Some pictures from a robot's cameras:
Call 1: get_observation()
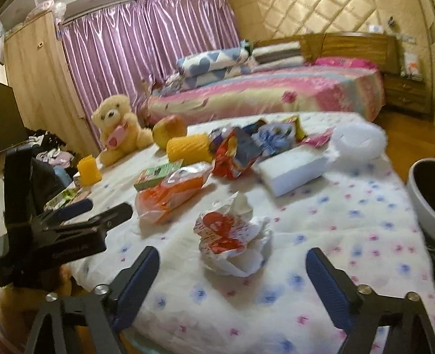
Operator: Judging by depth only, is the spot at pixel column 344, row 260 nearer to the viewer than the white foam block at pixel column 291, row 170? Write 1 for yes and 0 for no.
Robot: 1
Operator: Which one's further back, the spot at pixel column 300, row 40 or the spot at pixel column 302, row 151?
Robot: spot at pixel column 300, row 40
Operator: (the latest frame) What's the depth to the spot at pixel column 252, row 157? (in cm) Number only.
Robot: 25
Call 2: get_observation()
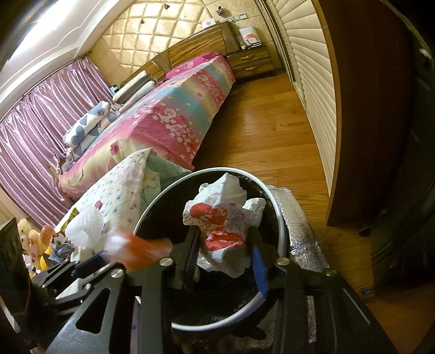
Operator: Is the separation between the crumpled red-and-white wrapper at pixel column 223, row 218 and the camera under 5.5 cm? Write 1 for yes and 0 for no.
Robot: 0
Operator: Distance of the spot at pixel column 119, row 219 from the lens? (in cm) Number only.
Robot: 22
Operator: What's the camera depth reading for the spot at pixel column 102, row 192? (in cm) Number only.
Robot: 30
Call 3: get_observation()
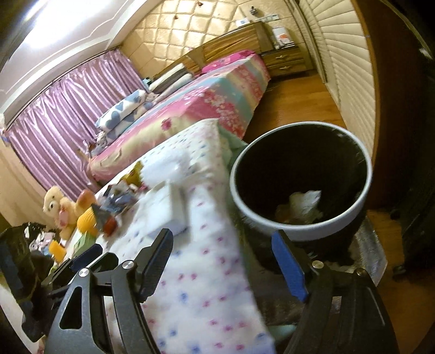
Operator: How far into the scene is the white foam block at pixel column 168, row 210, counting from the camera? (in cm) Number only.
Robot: 17
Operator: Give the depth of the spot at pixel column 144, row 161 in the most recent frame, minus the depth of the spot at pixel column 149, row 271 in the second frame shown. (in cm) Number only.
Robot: 35
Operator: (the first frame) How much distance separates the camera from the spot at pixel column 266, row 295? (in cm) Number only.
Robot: 12
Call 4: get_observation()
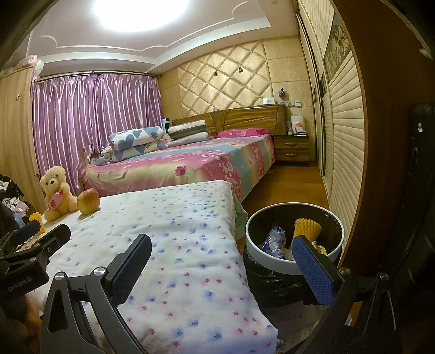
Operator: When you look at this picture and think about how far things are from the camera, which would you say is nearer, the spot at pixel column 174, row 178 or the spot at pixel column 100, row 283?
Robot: spot at pixel column 100, row 283
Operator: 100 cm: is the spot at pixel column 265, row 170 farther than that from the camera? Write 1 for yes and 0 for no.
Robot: 1
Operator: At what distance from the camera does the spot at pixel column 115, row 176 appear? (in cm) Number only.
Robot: 108
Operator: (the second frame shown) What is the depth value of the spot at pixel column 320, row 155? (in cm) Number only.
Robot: 67
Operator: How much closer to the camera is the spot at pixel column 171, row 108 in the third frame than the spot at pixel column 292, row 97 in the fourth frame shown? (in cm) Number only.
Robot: 130
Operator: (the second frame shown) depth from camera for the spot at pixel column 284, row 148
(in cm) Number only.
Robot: 79
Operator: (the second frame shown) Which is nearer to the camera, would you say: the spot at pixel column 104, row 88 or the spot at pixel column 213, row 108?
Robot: spot at pixel column 213, row 108
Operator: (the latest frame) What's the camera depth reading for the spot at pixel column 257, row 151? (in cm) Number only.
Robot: 147
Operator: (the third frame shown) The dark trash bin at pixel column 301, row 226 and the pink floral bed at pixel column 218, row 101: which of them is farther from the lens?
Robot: pink floral bed
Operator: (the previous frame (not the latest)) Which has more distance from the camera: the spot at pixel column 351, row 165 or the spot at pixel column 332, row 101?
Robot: spot at pixel column 332, row 101
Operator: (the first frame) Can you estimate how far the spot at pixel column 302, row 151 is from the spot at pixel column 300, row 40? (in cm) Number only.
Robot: 261
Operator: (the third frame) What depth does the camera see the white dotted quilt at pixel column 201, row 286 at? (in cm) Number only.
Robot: 13
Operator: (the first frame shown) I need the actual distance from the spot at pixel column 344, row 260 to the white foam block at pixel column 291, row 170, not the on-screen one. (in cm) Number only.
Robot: 11
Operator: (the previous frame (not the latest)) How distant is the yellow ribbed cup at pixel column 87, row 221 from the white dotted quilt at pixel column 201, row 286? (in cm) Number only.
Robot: 33
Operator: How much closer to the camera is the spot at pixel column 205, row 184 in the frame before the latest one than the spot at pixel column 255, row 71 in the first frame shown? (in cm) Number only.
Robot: 151
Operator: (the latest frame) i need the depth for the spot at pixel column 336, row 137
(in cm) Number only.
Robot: 87
